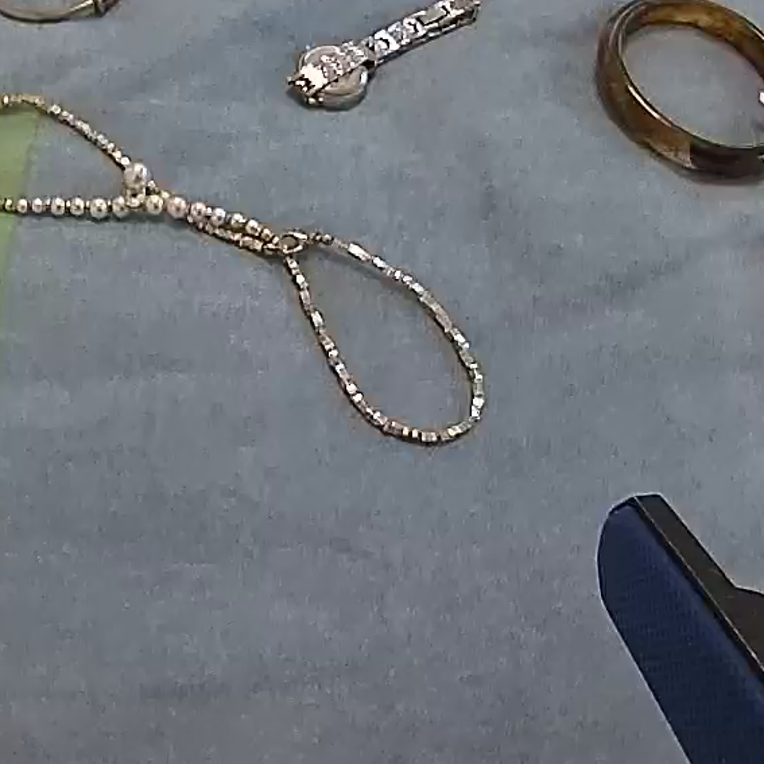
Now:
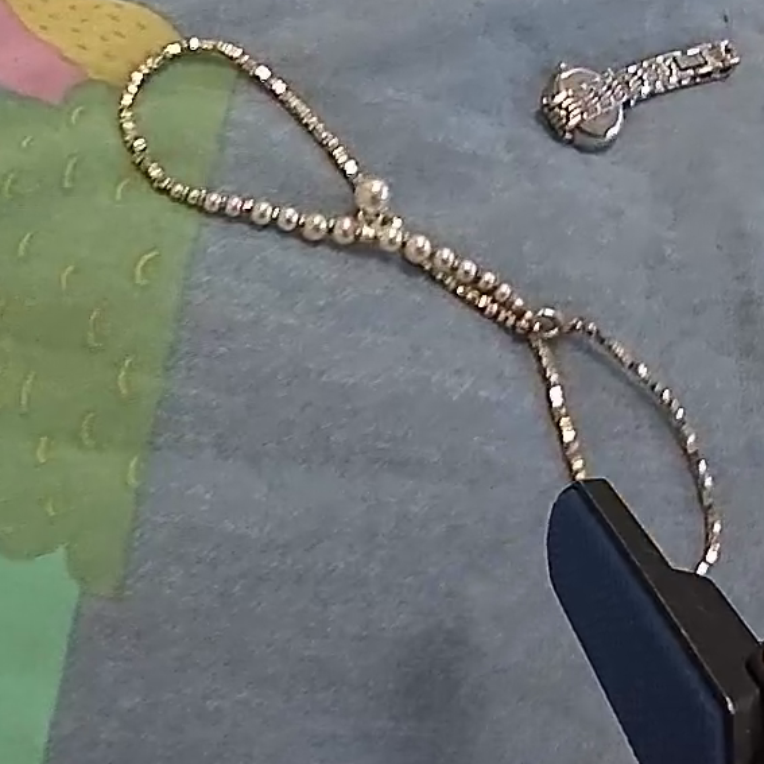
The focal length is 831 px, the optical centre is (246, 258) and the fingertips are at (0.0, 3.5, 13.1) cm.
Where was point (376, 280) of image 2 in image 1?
[148, 237]
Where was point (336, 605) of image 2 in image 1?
[127, 473]
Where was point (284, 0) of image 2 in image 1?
[74, 54]
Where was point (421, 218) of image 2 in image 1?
[182, 187]
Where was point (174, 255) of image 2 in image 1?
out of view
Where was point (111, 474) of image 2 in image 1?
out of view
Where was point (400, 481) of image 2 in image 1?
[172, 377]
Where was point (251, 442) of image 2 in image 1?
[57, 365]
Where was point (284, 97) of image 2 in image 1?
[74, 123]
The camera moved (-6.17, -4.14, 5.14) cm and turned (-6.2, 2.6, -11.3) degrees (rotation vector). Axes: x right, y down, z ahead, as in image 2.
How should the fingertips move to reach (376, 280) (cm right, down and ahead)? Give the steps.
Match in image 1: (148, 237)
Lens distortion: small
Without the rotation = (148, 237) rotated by (6.2, -2.6, 11.3) degrees = (124, 124)
Parallax in x = 124 - 376 = -252 px
Pixels from centre = 124 - 246 = -122 px
Depth = (focal length * move right - pixels from centre * move ahead) / parallax = (831 * (-6.17) - (-122) * 5.14) / (-252) = (-5127.27 - (-627.08)) / (-252) = -4500.19 / (-252) = 17.9 cm
Right of the camera = (x - centre x) * depth / focal length = (376 - 246) * 17.9 / 831 = 2.8 cm
Down from the camera = (y - centre y) * depth / focal length = (280 - 258) * 17.9 / 831 = 0.5 cm
Offset = (right, down, depth) - fingertips = (2.8, 0.5, 17.9) - (0.0, 3.5, 13.1) = (2.8, -3.0, 4.8) cm
Would closing now pinch that exact spot? no
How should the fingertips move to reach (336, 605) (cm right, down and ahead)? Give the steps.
Match in image 1: (127, 473)
Lens distortion: noticeable, but triangulation still works here
Without the rotation = (127, 473) rotated by (6.2, -2.6, 11.3) degrees = (61, 351)
Parallax in x = 61 - 336 = -275 px
Pixels from centre = 61 - 246 = -185 px
Depth = (focal length * move right - pixels from centre * move ahead) / parallax = (831 * (-6.17) - (-185) * 5.14) / (-275) = (-5127.27 - (-950.9)) / (-275) = -4176.37 / (-275) = 15.2 cm
Right of the camera ~ 1.8 cm
Down from the camera ~ 6.8 cm
Offset = (right, down, depth) - fingertips = (1.8, 6.8, 15.2) - (0.0, 3.5, 13.1) = (1.8, 3.3, 2.1) cm
Would closing now pinch that exact spot? no
